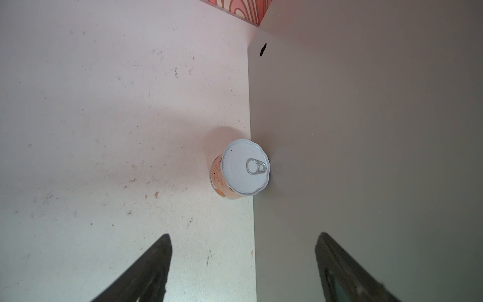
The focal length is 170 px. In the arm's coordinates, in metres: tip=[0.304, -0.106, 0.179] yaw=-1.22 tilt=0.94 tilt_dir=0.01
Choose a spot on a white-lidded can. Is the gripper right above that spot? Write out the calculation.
White-lidded can: pixel (240, 168)
Going straight down, the gripper lands at: (191, 234)
Error right in the picture: about 0.046 m
Error up in the picture: about 0.077 m
Picture right, in the arm's axes = (cos(yaw), sin(yaw)) = (cos(-1.22), sin(-1.22)) = (0.344, -0.939)
Picture up, in the arm's axes = (-sin(yaw), cos(yaw)) = (0.939, 0.344)
Move = error right * picture right + error up * picture up = 0.046 * (0.344, -0.939) + 0.077 * (0.939, 0.344) = (0.088, -0.017) m
Target = tip + move = (0.304, -0.106) + (0.088, -0.017) = (0.392, -0.123) m
Length of the move = sqrt(0.088^2 + (-0.017)^2) = 0.090 m
Lined up (within 0.02 m)? 0.090 >= 0.02, so no
